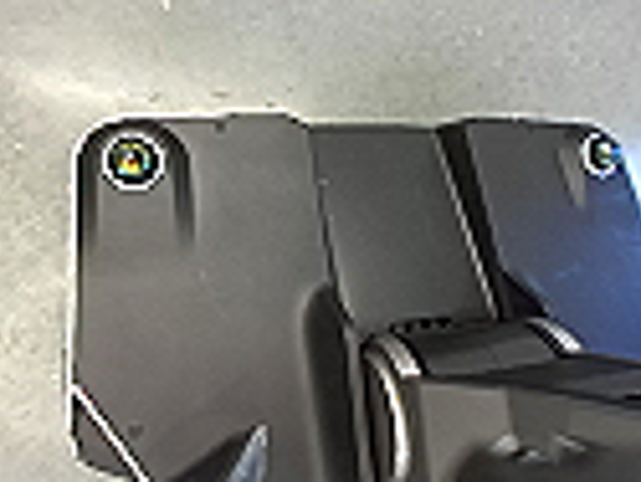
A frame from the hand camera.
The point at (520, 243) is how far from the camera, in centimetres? 52.0 centimetres
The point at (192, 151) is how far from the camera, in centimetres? 45.5 centimetres
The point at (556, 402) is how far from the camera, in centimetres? 24.1 centimetres
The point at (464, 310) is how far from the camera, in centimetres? 50.7 centimetres
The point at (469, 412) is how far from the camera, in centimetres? 29.8 centimetres
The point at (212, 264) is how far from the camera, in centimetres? 42.9 centimetres
